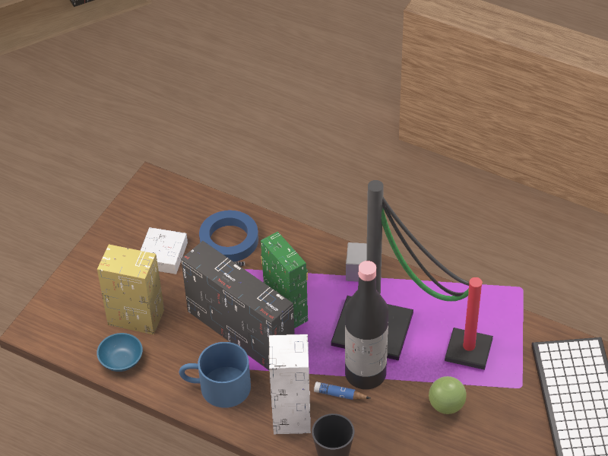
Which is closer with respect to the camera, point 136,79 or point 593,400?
point 593,400

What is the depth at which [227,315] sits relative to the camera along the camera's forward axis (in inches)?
108.62

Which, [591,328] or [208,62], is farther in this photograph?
[208,62]

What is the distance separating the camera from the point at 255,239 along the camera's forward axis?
2.954m

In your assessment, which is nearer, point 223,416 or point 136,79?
point 223,416

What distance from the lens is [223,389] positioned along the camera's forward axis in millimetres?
2681

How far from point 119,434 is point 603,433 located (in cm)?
145.1

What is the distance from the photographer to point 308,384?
2571 millimetres

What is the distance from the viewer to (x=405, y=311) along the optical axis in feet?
9.322

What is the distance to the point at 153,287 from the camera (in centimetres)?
277.6

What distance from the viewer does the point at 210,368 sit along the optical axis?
9.068 ft

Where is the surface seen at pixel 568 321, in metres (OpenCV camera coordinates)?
(0.686, 0.241, 3.916)

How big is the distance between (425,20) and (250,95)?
2.362 ft

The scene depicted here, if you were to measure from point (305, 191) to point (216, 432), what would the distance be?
1619mm

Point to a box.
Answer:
[166,248]

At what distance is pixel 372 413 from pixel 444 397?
13.7cm

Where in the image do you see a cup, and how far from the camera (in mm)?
[333, 435], 2646 mm

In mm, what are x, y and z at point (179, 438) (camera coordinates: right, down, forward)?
(-304, 515, 3704)

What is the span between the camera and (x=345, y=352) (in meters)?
2.709
